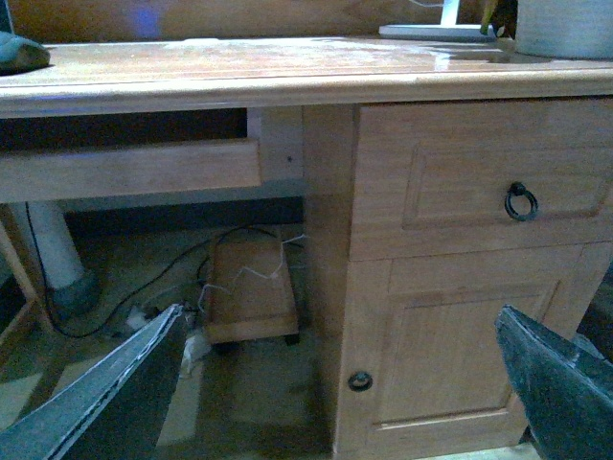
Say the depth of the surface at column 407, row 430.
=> The surface at column 407, row 430 sits about 73.7 centimeters away.
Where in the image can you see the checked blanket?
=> The camera can't see the checked blanket from here.
